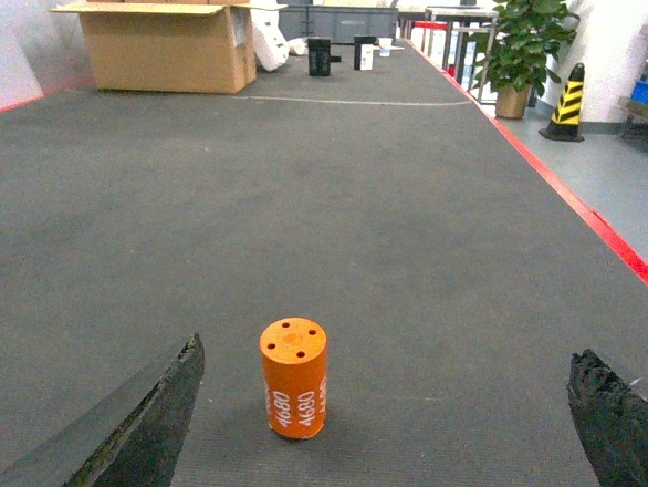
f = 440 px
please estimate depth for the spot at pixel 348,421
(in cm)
About 33.9 centimetres.
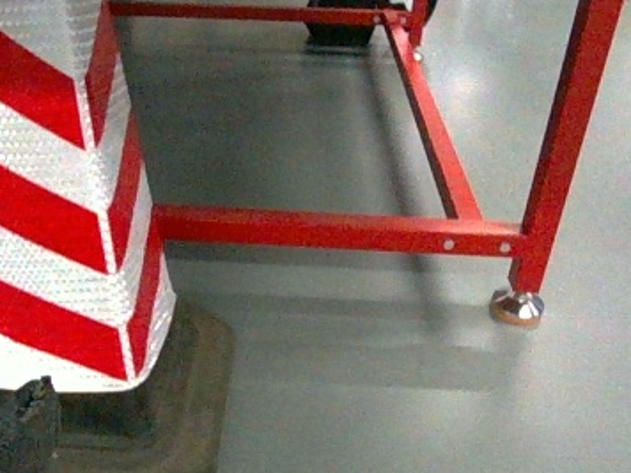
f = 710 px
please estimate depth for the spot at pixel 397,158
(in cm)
About 163.7 centimetres.
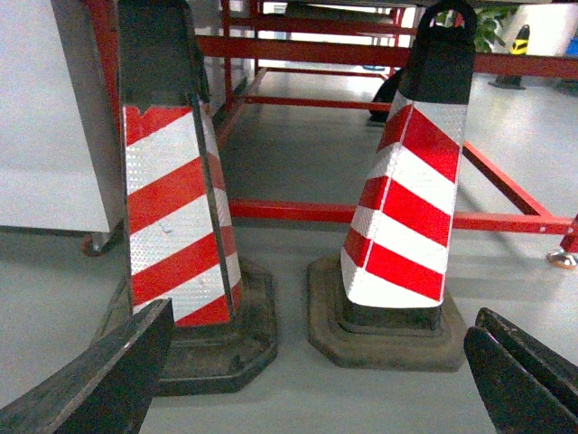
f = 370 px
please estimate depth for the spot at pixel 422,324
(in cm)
About 80.2 centimetres.
